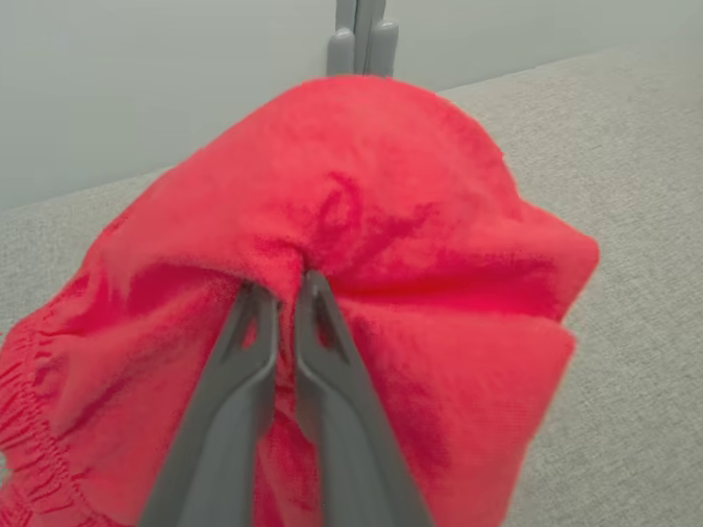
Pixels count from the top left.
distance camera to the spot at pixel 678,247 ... 34 centimetres
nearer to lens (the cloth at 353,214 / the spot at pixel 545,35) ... The cloth at 353,214
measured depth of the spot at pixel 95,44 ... 56 centimetres
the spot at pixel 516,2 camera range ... 81 centimetres
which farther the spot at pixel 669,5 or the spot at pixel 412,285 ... The spot at pixel 669,5
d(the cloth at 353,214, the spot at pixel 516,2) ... 83 centimetres
